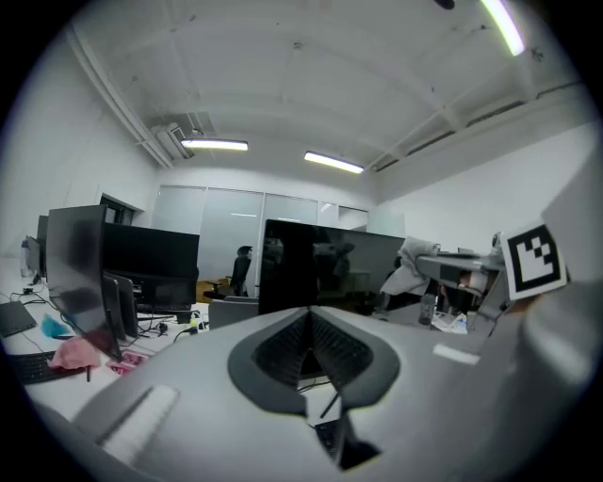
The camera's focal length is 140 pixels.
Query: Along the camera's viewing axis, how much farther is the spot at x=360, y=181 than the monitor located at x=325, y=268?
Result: 3.13 meters.
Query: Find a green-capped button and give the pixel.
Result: No green-capped button in view.
